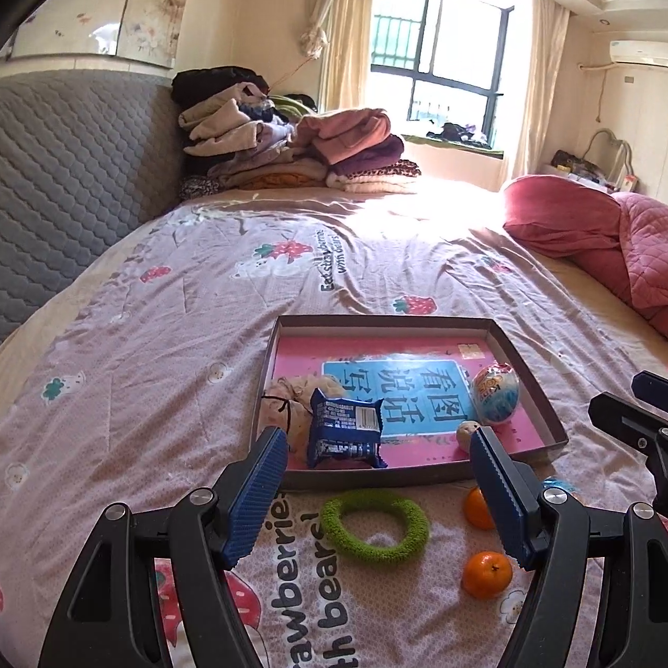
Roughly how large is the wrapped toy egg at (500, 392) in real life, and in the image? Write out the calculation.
Actual size ≈ 4.9 cm
Edges: (472, 400), (519, 388)
Apparent size = √((519 - 472)² + (400 - 388)²) = 49 px
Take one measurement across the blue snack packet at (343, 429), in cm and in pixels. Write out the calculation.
Actual size ≈ 6.1 cm
Edges: (310, 429), (381, 429)
Apparent size = 381 - 310 = 71 px
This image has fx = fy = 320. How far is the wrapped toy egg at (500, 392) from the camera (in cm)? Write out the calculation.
Depth = focal length · actual size / apparent size = 320 · 4.9 / 49 = 32.0 cm
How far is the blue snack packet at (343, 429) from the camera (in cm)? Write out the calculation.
Depth = focal length · actual size / apparent size = 320 · 6.1 / 71 = 27.5 cm
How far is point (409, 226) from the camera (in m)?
0.779
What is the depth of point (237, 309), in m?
0.441
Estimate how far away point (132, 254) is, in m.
0.546
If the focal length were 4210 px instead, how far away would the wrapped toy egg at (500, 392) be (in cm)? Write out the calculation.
Depth = focal length · actual size / apparent size = 4210 · 4.9 / 49 = 421.0 cm
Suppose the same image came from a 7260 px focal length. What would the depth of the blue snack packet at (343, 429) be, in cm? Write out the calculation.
Depth = focal length · actual size / apparent size = 7260 · 6.1 / 71 = 623.7 cm
